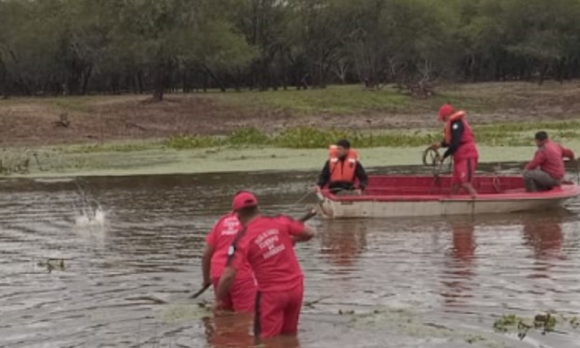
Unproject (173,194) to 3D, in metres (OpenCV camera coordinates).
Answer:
(-2.70, 0.48, 24.48)

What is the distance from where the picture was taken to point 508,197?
19083mm

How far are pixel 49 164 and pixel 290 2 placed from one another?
42358 mm

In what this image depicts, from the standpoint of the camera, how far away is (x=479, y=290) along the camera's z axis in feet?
41.2

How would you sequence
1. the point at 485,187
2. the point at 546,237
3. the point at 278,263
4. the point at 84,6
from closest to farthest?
the point at 278,263 < the point at 546,237 < the point at 485,187 < the point at 84,6

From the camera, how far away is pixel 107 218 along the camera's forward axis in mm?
20425

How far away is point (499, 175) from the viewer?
22.0 m

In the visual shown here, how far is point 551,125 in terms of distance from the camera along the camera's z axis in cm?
4603

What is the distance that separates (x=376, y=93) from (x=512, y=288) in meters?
47.0

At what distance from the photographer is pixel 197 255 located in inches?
614

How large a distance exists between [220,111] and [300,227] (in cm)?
4291

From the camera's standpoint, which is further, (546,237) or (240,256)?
(546,237)

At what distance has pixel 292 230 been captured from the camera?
32.0 feet

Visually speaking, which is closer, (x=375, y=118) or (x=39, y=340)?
(x=39, y=340)

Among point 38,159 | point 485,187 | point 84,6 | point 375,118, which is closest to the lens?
point 485,187

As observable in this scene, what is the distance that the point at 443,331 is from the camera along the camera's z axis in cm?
1059

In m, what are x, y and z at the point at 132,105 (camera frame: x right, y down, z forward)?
(-7.93, -3.48, 53.13)

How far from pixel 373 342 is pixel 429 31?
66.9m

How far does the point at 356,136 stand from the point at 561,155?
2002 cm

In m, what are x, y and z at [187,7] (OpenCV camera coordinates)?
(-5.58, -9.03, 57.29)

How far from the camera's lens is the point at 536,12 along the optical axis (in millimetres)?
80115

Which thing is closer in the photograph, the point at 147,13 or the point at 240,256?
the point at 240,256

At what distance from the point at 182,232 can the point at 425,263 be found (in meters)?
5.23
